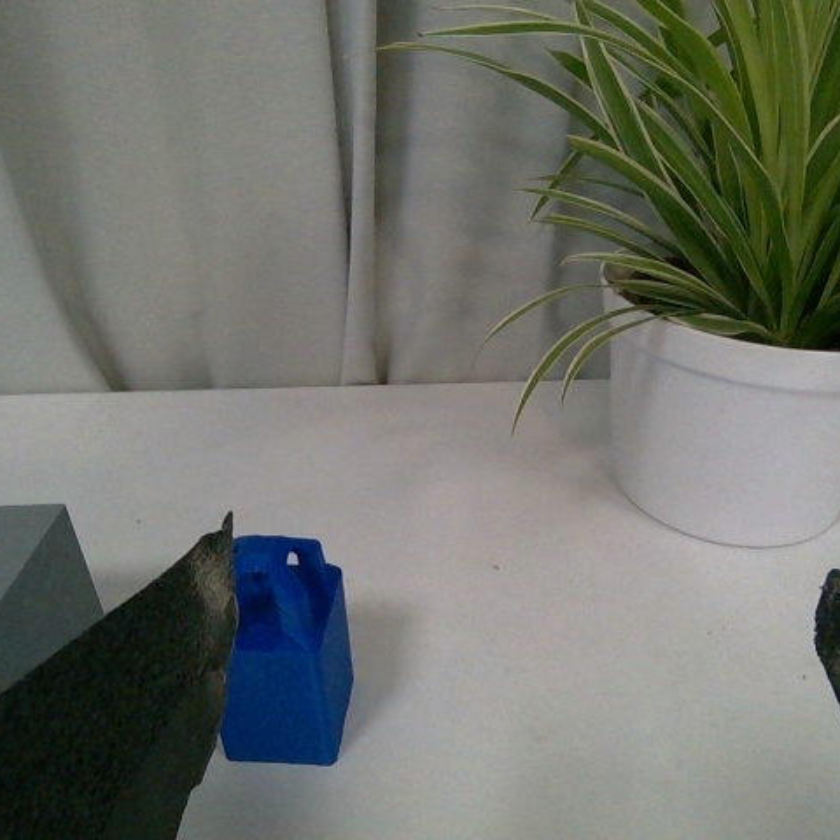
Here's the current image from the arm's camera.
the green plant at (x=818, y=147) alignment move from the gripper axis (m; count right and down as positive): 0.138, -0.028
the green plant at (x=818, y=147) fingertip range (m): 0.265
